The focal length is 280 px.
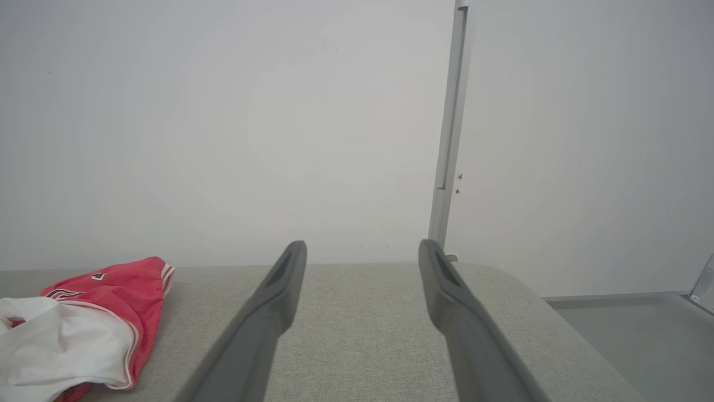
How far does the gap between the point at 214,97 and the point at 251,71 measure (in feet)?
0.293

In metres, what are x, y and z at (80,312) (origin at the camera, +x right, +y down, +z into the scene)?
(-0.255, 0.104, 0.243)

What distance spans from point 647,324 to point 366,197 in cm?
96.7

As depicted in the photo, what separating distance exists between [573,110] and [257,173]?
74.3 centimetres

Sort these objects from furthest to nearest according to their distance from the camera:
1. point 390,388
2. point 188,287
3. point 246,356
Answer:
point 188,287, point 390,388, point 246,356

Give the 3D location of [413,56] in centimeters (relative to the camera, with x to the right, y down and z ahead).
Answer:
(11.3, -28.0, 52.8)

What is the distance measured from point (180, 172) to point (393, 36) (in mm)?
512

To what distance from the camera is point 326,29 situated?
50.7cm

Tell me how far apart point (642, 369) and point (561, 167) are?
0.557 m

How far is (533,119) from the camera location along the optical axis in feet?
2.084

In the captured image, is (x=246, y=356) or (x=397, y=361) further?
(x=397, y=361)

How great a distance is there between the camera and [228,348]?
0.230 ft

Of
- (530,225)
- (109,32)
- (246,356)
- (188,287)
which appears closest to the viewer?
(246,356)

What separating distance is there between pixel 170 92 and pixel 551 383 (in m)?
0.735

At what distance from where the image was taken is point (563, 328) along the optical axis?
369 millimetres

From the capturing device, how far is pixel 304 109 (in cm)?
55.0

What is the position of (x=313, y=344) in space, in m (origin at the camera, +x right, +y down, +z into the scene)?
(-0.047, 0.164, 0.313)

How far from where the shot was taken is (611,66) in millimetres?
603

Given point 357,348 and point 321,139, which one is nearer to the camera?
point 357,348

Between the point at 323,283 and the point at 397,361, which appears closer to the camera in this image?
the point at 397,361

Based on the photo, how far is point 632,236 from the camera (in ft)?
2.449

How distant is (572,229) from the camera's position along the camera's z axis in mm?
732

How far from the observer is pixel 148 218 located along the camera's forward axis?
23.82 inches
